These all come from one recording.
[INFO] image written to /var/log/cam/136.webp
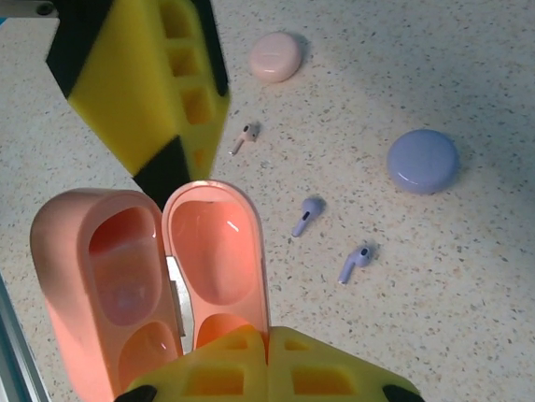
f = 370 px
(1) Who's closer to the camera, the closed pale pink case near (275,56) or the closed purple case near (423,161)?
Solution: closed purple case
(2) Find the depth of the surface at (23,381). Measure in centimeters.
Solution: 33
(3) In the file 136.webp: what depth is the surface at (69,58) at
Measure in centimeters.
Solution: 11
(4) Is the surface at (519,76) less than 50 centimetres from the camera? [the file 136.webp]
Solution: Yes
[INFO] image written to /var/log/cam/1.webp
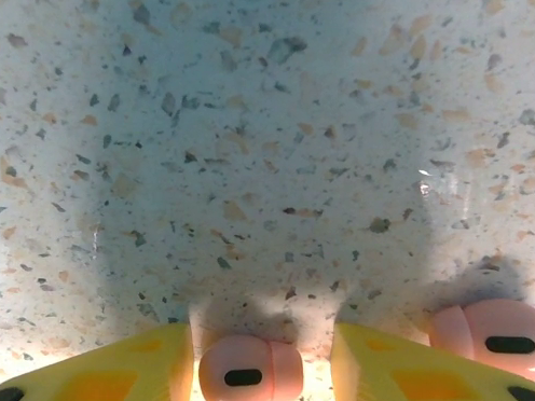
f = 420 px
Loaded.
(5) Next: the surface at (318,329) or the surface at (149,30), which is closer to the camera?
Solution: surface at (149,30)
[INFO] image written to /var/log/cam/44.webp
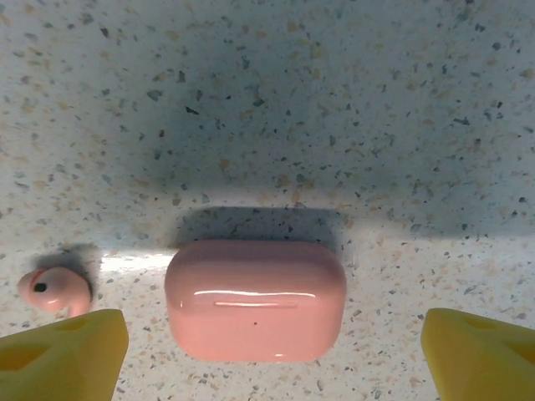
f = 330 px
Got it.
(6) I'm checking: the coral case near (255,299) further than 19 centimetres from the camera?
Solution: No
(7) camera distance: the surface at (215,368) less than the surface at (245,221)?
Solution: No
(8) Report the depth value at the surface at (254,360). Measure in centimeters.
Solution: 11
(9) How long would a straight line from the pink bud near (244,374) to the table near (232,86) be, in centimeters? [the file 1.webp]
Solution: 5
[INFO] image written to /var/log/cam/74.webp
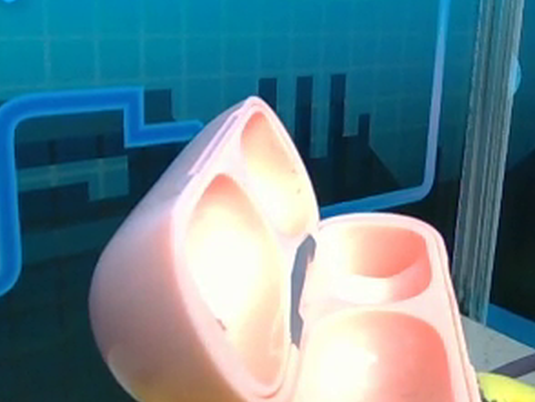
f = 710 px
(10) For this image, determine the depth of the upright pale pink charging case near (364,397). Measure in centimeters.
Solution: 8
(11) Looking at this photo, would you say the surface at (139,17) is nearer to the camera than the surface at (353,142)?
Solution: Yes
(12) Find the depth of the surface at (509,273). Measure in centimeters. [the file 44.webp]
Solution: 12
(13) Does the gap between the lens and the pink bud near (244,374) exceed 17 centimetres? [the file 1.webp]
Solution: No
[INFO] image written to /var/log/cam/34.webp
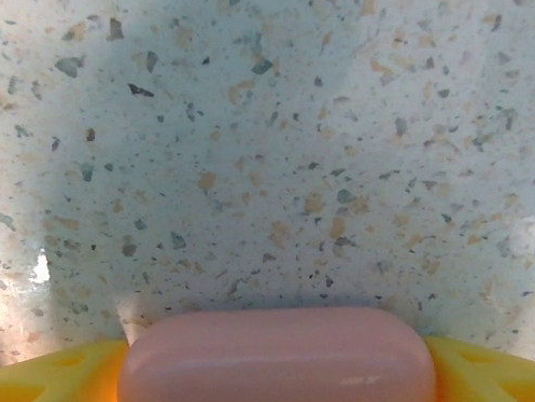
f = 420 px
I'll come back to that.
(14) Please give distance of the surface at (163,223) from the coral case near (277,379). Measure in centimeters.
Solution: 3
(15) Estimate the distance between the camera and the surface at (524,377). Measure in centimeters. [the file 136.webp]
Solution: 23
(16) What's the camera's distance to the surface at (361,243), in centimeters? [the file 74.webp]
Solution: 10
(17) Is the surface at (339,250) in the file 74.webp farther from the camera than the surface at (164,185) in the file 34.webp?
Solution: Yes
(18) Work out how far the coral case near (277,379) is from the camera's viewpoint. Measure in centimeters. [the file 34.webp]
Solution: 7
